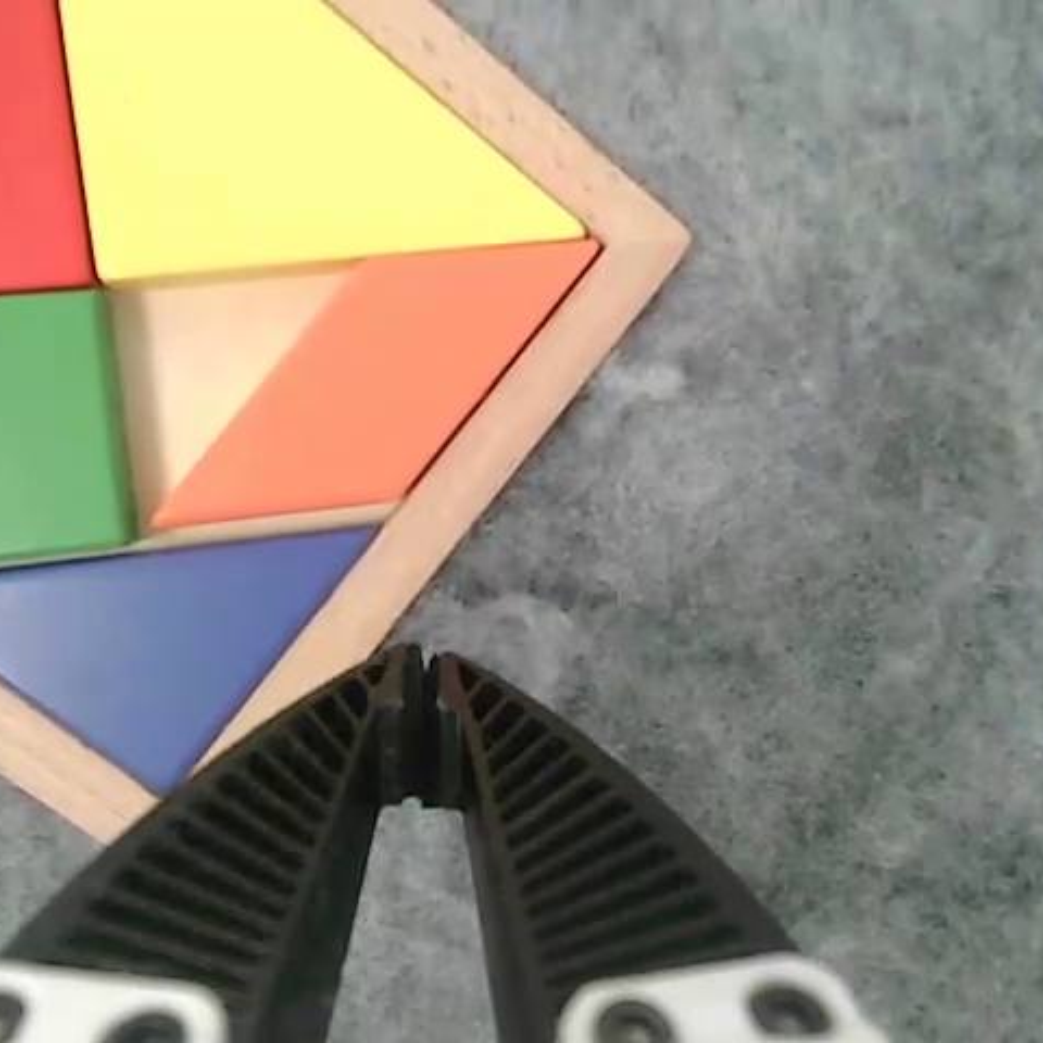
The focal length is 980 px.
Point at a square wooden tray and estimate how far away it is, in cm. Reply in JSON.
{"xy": [507, 435], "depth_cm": 14.8}
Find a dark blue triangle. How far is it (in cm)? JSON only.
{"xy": [135, 629], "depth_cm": 14.0}
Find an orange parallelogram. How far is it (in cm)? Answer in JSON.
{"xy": [387, 368], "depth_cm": 14.5}
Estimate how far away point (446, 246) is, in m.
0.15
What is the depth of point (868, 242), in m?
0.16
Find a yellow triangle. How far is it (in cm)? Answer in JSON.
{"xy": [255, 131], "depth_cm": 14.1}
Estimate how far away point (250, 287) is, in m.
0.15
